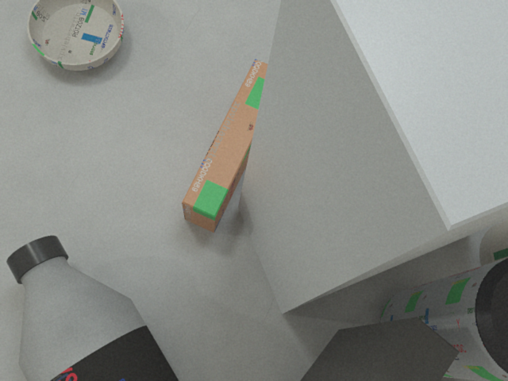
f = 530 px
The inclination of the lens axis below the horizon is 72 deg.
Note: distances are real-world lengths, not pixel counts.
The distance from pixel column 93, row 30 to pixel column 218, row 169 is 15.2 centimeters.
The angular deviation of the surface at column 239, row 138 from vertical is 90 deg.
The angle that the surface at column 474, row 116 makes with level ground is 0 deg.
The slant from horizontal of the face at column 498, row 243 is 90 deg.
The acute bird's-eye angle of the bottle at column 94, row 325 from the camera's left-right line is 57 deg.
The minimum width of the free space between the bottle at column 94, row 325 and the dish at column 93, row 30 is 12.0 centimeters.
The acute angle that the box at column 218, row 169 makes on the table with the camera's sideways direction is 66 deg.
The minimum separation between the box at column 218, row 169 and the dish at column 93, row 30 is 9.3 centimeters.
